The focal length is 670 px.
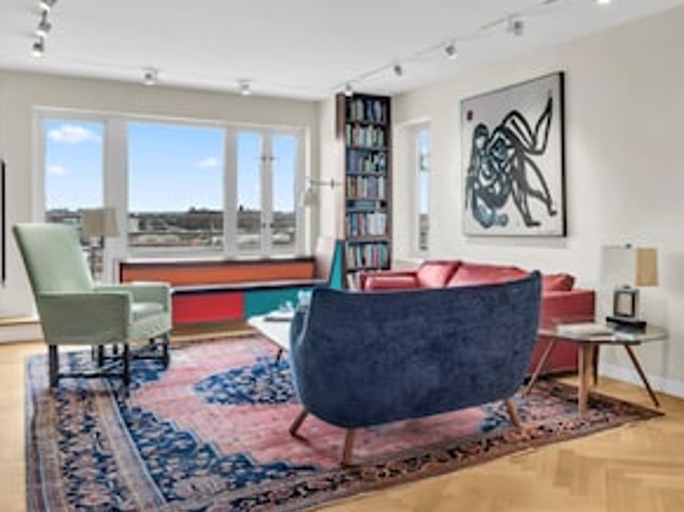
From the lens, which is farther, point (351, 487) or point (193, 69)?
point (193, 69)

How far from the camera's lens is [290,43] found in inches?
222

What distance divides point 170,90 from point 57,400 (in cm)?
403

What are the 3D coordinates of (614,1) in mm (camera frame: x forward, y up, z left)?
(4067, 1662, -1769)

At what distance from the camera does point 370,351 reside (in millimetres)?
3125

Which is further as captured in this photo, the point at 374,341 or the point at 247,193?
the point at 247,193

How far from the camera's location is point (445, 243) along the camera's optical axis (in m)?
6.86

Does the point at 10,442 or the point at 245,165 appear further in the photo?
the point at 245,165

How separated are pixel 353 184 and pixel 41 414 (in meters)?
4.14

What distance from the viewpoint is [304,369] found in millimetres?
3252

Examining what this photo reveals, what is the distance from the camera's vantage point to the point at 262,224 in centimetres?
837

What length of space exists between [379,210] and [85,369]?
3.49 meters

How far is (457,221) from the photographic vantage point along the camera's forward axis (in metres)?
6.62

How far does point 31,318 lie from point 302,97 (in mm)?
3591

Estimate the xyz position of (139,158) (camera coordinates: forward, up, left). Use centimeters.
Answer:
(786, 107, 209)

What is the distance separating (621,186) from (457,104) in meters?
2.34

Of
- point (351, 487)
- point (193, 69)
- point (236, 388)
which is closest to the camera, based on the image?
point (351, 487)

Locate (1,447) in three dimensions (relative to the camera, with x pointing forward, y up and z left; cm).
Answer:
(391, -97, 167)

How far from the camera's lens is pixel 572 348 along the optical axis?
478 centimetres

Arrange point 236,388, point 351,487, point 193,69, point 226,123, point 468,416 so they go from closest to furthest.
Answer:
point 351,487
point 468,416
point 236,388
point 193,69
point 226,123

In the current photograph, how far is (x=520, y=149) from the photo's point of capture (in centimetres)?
557

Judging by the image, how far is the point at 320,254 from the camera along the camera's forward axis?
26.9ft

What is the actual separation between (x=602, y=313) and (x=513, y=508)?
2.39 m
